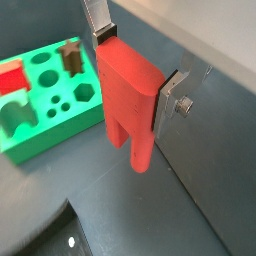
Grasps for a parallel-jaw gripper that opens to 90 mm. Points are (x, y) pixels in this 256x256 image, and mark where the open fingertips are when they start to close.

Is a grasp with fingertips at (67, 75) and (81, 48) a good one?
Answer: Yes

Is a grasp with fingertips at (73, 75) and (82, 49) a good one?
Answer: Yes

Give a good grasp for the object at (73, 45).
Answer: [[57, 65], [86, 58]]

